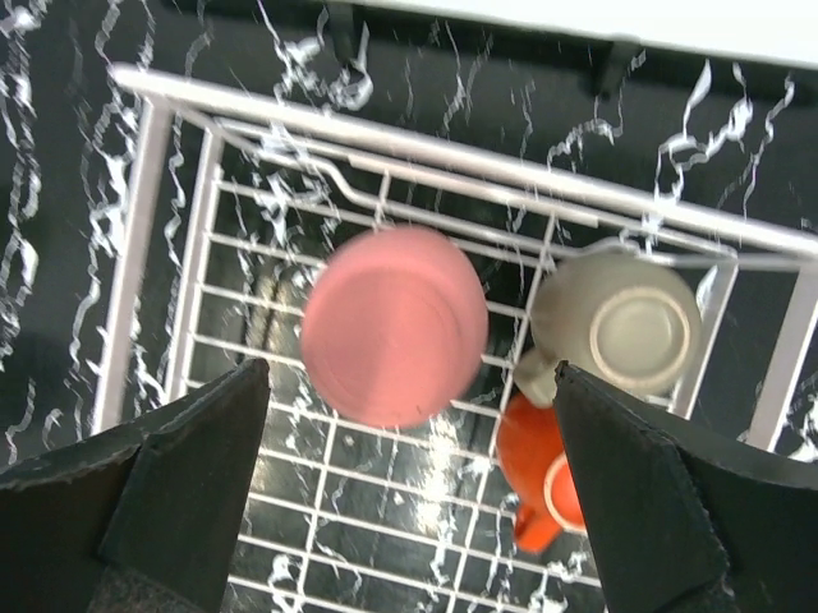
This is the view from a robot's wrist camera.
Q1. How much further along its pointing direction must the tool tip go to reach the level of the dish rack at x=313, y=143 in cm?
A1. Estimated 17.3 centimeters.

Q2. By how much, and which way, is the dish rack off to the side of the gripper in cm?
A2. Should be 5.4 centimeters to the left.

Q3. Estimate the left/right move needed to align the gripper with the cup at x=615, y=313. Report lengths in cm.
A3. 8.1 centimeters to the right, roughly.

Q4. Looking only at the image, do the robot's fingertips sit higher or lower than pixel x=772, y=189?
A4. In the image, the robot's fingertips appear lower than pixel x=772, y=189.

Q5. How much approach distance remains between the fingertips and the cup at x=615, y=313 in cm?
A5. Looks like 4.5 centimeters.

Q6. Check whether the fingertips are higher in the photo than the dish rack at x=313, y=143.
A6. No.

